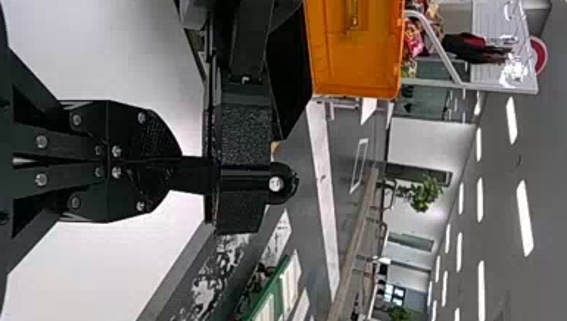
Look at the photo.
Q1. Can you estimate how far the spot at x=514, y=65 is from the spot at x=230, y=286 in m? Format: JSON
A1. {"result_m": 2.17}

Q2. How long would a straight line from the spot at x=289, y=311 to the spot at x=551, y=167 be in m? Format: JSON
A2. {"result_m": 3.95}

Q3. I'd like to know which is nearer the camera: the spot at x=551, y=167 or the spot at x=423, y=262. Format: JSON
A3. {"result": "spot at x=551, y=167"}

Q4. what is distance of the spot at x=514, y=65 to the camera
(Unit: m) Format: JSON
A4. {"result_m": 1.17}

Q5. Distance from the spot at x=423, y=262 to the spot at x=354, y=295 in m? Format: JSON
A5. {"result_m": 4.98}

